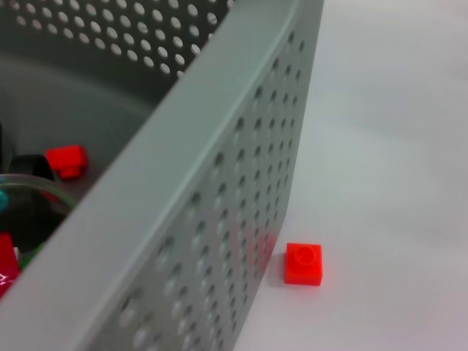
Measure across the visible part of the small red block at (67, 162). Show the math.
Actual span ≈ 1.6 cm
Opposite edges: (65, 147), (70, 178)
Span in the image = √((70 − 65)² + (178 − 147)²) = 31 px
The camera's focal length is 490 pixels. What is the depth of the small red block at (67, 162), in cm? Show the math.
Distance from the camera = focal length × actual span / span in the image = 490 × 1.6 / 31 = 25.3 cm
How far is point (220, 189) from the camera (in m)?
0.106
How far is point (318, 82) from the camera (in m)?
0.300
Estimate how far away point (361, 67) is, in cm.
30.7
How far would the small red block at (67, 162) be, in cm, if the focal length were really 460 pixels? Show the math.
Distance from the camera = focal length × actual span / span in the image = 460 × 1.6 / 31 = 23.7 cm
